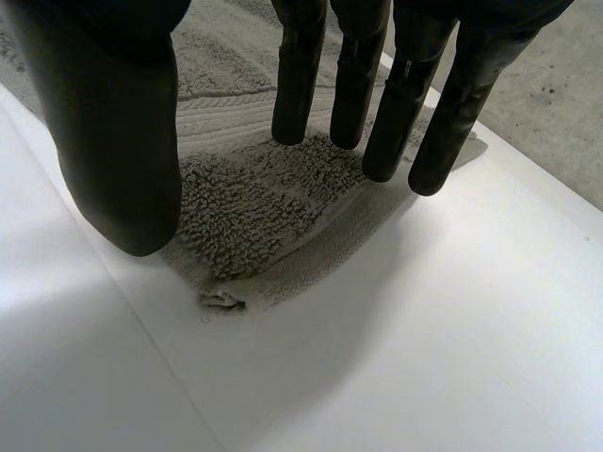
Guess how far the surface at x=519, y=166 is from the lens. 45 cm
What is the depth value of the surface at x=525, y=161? 48 cm
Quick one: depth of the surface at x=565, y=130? 47 cm
